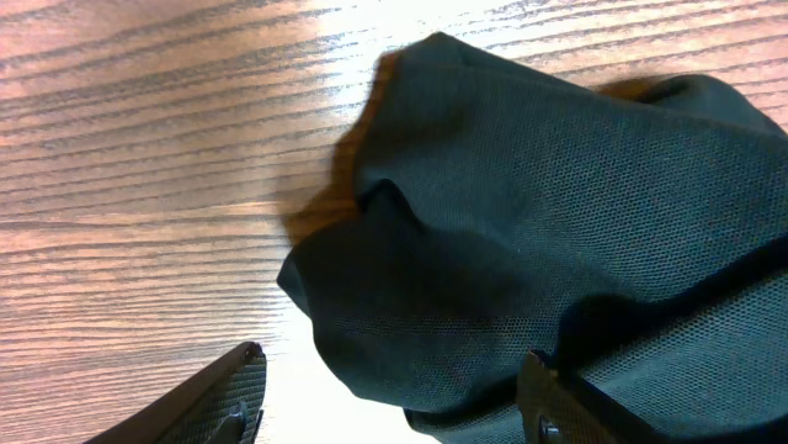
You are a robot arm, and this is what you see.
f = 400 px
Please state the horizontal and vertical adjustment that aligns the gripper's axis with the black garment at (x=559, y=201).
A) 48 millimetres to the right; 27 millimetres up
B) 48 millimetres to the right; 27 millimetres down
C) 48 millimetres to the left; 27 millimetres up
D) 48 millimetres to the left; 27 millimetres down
A
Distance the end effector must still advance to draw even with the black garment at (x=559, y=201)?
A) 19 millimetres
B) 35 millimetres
B
